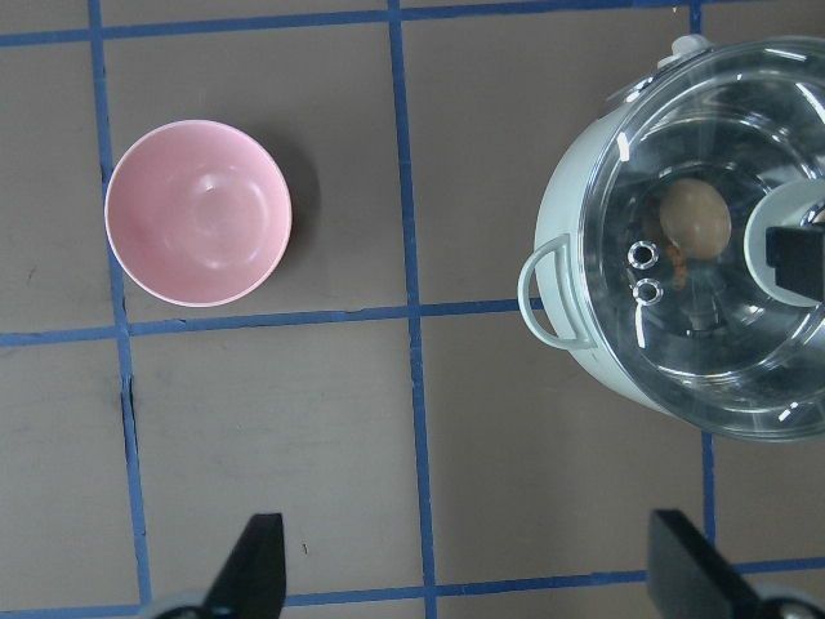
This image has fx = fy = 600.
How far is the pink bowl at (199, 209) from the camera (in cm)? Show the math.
Physical size ≈ 13.4 cm
Edge pixels: (197, 120), (197, 306)
Apparent size = 306 - 120 = 186 px
Distance = focal length · physical size / apparent size = 600 · 13.4 / 186 = 43.2 cm
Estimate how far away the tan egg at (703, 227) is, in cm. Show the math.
Physical size ≈ 5.8 cm
Edge pixels: (669, 187), (722, 249)
Apparent size = √((722 - 669)² + (249 - 187)²) = 82 px
Distance = focal length · physical size / apparent size = 600 · 5.8 / 82 = 42.4 cm
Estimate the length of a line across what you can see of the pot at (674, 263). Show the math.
Physical size ≈ 22.3 cm
Edge pixels: (671, 57), (671, 414)
Apparent size = 414 - 57 = 357 px
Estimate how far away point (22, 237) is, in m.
0.486
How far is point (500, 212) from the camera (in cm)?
48.8
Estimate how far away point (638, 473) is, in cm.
50.0
